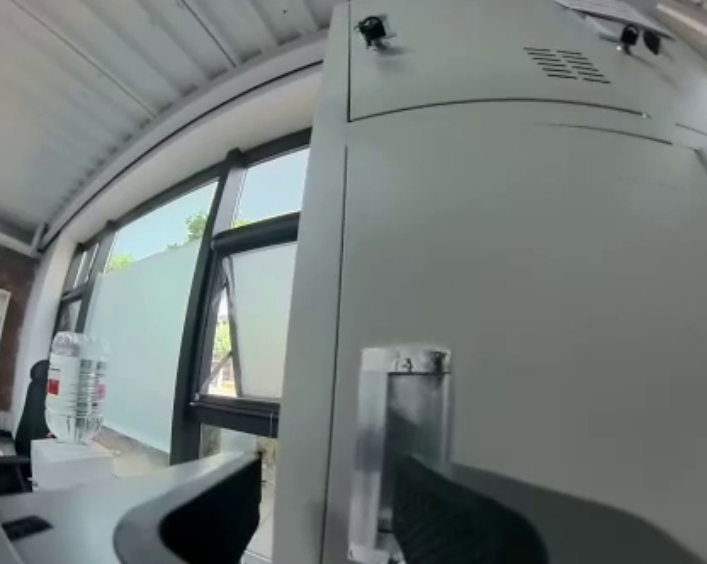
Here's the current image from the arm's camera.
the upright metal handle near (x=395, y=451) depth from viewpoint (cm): 10.1
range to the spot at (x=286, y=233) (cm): 112.9
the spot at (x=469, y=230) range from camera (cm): 13.5
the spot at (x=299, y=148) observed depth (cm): 143.6
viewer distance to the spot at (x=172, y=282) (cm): 134.8
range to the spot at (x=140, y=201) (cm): 175.0
